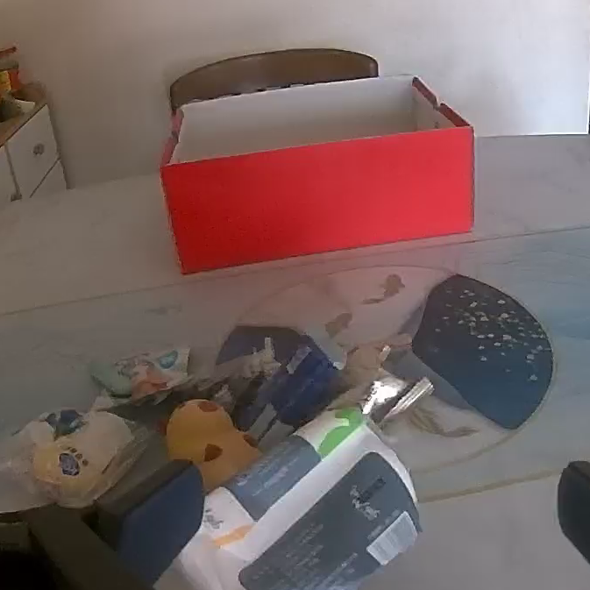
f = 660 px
If this photo were printed as a transparency, would the plush toy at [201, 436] appear on the left or right when viewed face-down?

right

Is the plush toy lost if only the left half of the frame is kept?

no

